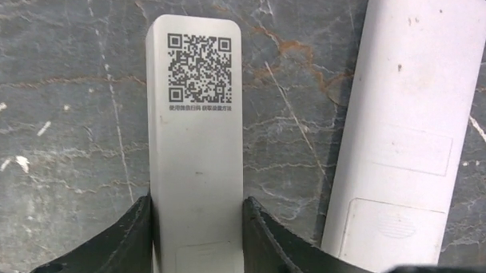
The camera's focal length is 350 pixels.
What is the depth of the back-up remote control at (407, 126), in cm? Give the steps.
Actual size ≈ 5.2 cm
Opposite edges: (347, 115), (464, 138)
Size in the image = √((464 − 347)² + (138 − 115)²) = 119 px
Depth = focal length × actual size ÷ size in the image = 350 × 5.2 ÷ 119 = 15.3 cm
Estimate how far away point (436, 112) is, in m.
0.152
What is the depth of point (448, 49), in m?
0.150
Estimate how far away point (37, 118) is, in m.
0.147
